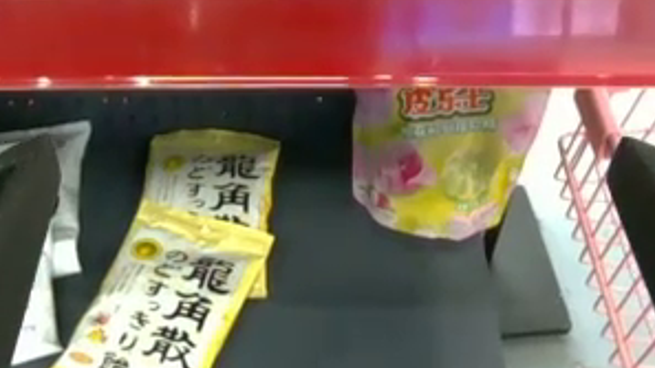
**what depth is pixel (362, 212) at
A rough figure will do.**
Pixel (362, 212) sits about 71 cm away.

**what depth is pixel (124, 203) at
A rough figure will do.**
Pixel (124, 203) sits about 70 cm away.

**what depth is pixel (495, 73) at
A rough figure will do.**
Pixel (495, 73) sits about 28 cm away.

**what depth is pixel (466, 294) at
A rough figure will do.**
Pixel (466, 294) sits about 67 cm away.

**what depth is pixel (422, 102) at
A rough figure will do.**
Pixel (422, 102) sits about 61 cm away.

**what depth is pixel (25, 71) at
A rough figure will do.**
Pixel (25, 71) sits about 27 cm away.

